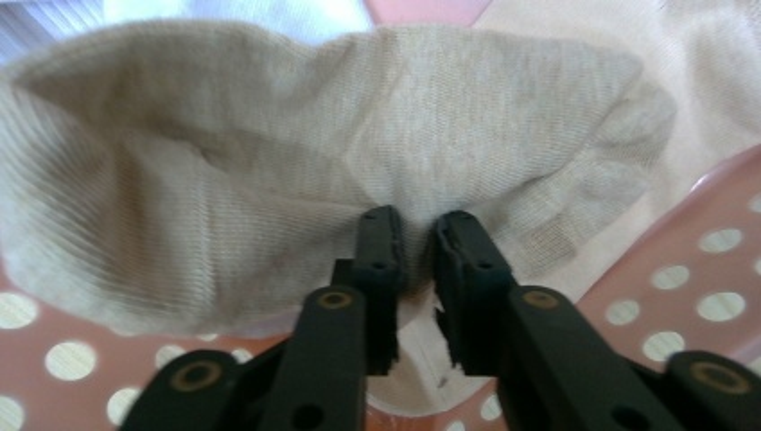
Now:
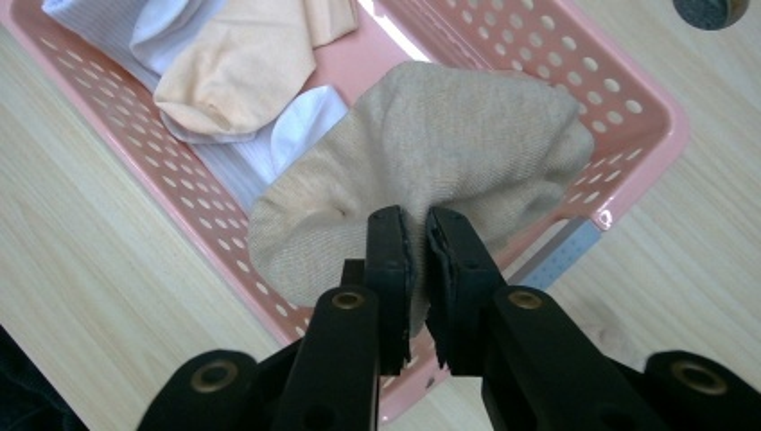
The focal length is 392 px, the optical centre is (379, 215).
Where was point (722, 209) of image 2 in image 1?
out of view
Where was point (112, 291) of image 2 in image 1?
out of view
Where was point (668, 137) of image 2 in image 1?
out of view
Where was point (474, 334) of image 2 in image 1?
on the gripper
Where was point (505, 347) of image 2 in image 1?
on the gripper
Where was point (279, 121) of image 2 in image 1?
out of view
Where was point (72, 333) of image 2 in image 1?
out of view
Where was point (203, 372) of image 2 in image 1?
on the gripper
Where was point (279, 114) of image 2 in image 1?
out of view
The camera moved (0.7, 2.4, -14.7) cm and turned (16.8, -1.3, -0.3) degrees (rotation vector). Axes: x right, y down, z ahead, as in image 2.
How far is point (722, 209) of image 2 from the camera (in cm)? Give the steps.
In image 1: out of view, so can't triangulate
Estimated depth ≈ 25.5 cm
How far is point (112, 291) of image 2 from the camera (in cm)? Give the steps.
In image 1: out of view, so can't triangulate
Estimated depth ≈ 27.4 cm
